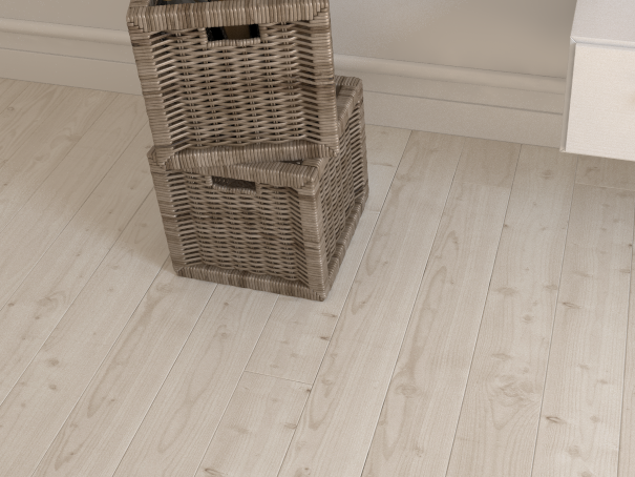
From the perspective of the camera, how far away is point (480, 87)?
69.6 inches

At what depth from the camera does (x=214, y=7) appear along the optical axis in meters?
1.23

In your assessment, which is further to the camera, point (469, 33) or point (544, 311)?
point (469, 33)

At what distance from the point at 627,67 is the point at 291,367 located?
2.21 ft

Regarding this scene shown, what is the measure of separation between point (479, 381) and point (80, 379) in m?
0.61

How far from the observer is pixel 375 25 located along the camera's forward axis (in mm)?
1756

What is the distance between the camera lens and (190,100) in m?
1.34

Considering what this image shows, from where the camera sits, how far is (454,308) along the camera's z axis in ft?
5.01

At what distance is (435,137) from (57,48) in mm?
864

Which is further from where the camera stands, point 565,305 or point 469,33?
point 469,33

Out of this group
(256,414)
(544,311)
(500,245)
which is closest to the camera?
(256,414)

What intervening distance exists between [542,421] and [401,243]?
16.5 inches

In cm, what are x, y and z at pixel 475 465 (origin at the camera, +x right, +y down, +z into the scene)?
(22, 31, 132)

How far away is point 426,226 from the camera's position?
167 cm

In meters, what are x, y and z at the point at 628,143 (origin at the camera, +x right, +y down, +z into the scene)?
(0.47, -0.14, 1.36)

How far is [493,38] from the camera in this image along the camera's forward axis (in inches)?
66.7

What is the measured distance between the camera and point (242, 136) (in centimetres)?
139

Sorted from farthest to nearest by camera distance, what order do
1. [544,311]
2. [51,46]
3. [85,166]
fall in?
[51,46] → [85,166] → [544,311]

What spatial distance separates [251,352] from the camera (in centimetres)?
150

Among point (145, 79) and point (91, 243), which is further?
point (91, 243)

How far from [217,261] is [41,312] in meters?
0.30

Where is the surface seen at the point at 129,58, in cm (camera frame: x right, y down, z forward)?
(-41, -39, 200)

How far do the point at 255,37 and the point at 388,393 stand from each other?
56cm
